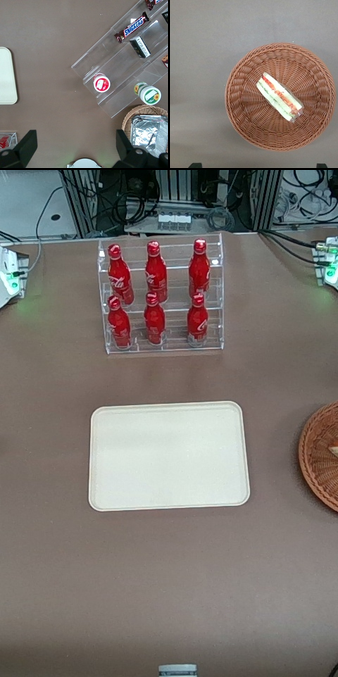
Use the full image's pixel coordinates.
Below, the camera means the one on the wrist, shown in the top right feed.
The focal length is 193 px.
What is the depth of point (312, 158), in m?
0.61
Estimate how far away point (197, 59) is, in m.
0.54
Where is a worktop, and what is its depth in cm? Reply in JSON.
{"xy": [189, 42], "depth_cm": 52.8}
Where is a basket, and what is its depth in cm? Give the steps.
Location: (245, 122)
Edge pixels: (241, 136), (318, 58)
Span in pixels = sqrt((318 - 241)^2 + (136 - 58)^2) = 110 px
Physical span: about 29.1 cm
Distance = focal length * physical span / span in pixels = 193 * 29.1 / 110 = 51.1 cm
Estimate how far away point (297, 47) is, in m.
0.48
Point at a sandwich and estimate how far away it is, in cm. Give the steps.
Location: (279, 96)
Edge pixels: (271, 104), (287, 89)
Span in pixels = sqrt((287 - 271)^2 + (104 - 89)^2) = 22 px
Physical span: about 5.5 cm
Distance = focal length * physical span / span in pixels = 193 * 5.5 / 22 = 48.2 cm
